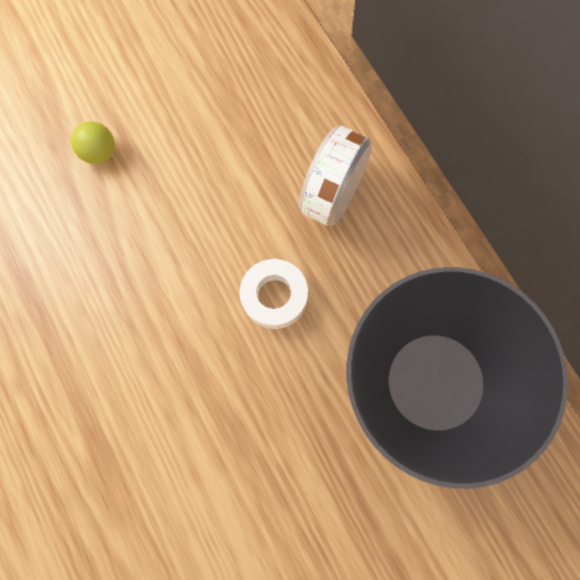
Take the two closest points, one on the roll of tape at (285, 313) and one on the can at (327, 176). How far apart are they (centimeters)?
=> 4.5
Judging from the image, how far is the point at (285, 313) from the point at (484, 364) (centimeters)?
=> 18.4
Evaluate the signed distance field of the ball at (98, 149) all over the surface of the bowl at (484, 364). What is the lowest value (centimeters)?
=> 29.4
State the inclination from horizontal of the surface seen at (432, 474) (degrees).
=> 72
